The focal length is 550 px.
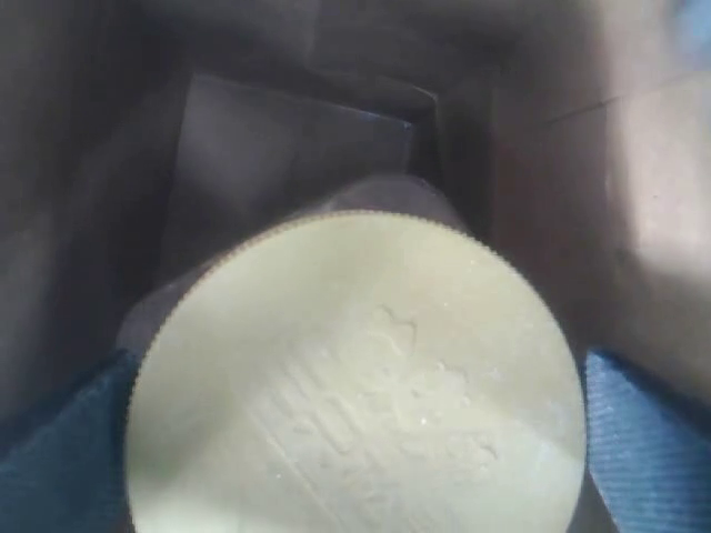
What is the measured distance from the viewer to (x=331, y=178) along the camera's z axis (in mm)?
297

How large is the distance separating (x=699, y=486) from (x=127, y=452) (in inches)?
3.58

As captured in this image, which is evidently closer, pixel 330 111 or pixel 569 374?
pixel 569 374

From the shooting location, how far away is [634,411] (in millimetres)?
96

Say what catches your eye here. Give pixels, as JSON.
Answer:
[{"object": "clear olive-lidded jar", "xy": [332, 332]}]

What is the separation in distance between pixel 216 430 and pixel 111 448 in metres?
0.02

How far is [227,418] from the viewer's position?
0.10 metres

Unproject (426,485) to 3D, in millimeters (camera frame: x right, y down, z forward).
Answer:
(13, 44, 100)

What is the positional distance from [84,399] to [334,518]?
49 mm

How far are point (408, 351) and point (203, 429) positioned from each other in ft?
0.13

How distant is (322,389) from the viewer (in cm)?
9.9

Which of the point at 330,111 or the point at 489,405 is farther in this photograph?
the point at 330,111

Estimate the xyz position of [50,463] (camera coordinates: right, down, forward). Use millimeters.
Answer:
(-47, 34, 86)

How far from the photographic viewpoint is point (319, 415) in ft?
0.32

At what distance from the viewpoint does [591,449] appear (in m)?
0.11

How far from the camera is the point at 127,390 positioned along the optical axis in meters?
0.11

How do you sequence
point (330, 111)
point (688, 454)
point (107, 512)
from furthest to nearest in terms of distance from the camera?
1. point (330, 111)
2. point (107, 512)
3. point (688, 454)

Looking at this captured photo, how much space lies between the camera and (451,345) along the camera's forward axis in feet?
0.33
